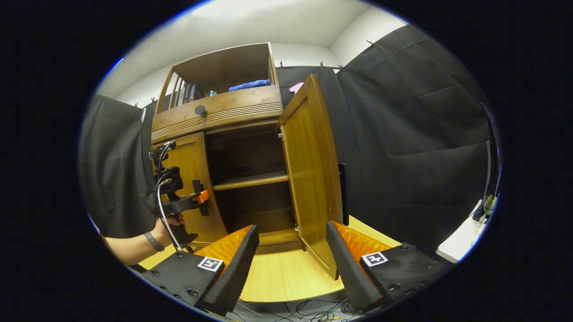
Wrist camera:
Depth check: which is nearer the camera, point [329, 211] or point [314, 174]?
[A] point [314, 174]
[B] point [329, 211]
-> [B]
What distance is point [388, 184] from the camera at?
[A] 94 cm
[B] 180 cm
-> [A]
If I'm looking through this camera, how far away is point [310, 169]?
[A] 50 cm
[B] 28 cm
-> [B]
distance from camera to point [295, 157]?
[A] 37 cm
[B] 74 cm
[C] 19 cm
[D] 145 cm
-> [A]
